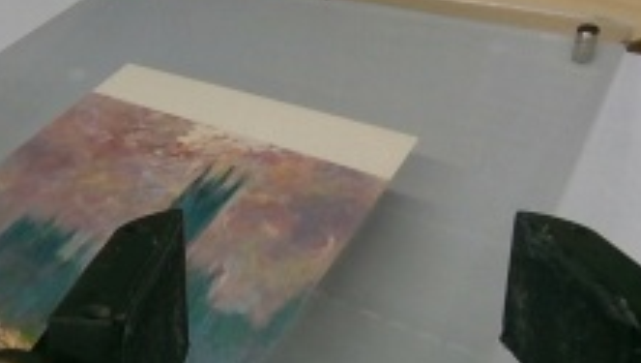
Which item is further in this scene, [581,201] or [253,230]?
[581,201]

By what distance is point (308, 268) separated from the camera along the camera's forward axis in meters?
0.168

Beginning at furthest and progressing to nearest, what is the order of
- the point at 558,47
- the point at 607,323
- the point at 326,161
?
the point at 558,47 → the point at 326,161 → the point at 607,323

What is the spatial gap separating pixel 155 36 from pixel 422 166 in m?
0.157

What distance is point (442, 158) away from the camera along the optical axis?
0.231m

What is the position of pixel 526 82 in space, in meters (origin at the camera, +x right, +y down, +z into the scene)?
(0.078, -0.037, 0.245)

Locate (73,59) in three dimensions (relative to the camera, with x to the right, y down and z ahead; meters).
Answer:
(-0.123, -0.061, 0.313)

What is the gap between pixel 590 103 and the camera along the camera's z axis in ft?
0.763

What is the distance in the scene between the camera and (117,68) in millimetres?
301

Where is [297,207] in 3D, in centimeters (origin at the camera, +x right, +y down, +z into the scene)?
(-0.7, 0.8, 18.6)

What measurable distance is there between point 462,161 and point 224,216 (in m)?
0.091

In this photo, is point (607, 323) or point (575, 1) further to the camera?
point (575, 1)

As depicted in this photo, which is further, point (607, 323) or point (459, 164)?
point (459, 164)

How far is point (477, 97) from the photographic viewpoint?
246 millimetres

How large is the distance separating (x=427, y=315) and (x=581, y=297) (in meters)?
0.119

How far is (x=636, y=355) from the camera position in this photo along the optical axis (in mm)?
69

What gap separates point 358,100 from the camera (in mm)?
257

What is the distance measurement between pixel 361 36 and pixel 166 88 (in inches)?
3.53

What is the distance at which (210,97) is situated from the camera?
23.5 cm

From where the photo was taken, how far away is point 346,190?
0.623 ft

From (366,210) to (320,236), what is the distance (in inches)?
0.64

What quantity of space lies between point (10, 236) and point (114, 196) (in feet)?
0.111

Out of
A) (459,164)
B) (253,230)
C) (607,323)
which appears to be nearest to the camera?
(607,323)
